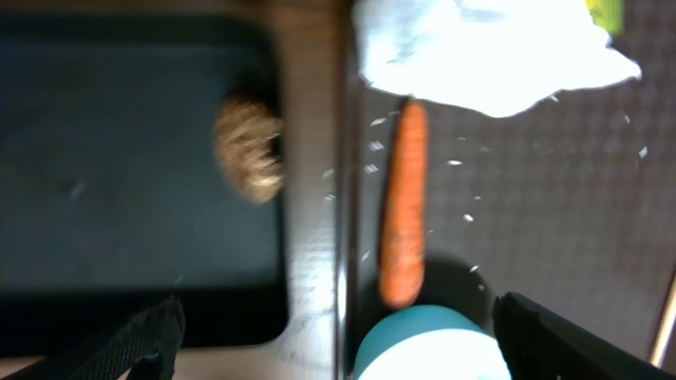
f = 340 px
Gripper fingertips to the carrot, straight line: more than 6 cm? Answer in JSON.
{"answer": true}
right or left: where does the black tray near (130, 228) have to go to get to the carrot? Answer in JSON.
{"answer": "right"}
